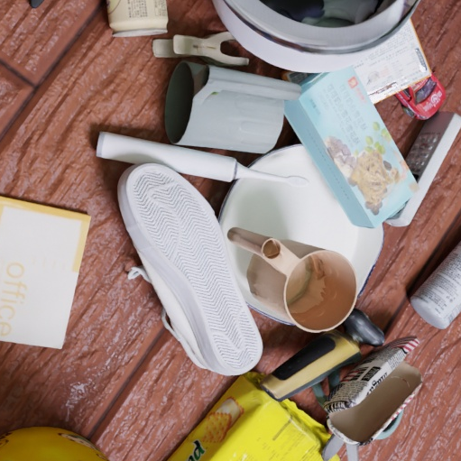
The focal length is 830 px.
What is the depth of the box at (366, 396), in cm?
95.6
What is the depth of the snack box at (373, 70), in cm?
91.8
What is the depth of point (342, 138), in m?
0.869
